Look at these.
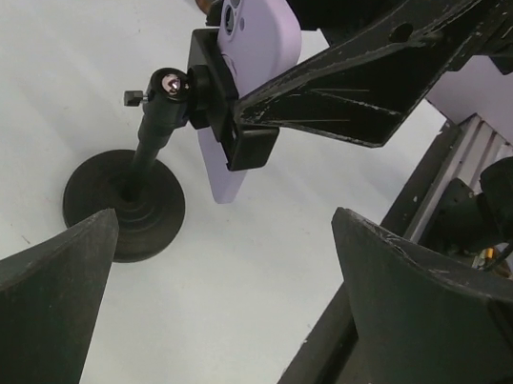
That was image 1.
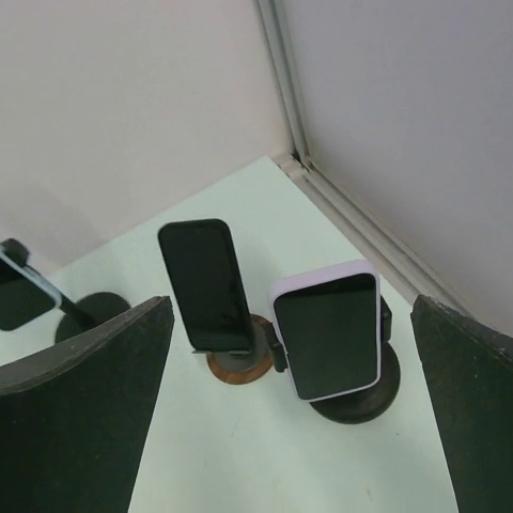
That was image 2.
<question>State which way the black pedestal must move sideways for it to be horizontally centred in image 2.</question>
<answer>left</answer>
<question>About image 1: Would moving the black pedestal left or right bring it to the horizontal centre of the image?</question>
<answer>right</answer>
